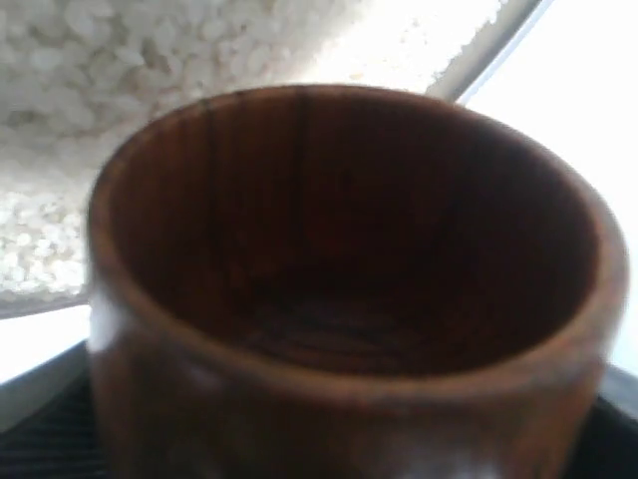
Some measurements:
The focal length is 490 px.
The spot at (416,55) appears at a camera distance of 0.142 m.
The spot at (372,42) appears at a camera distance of 0.130 m.
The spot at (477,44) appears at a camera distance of 0.151 m.
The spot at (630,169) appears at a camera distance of 0.466 m.
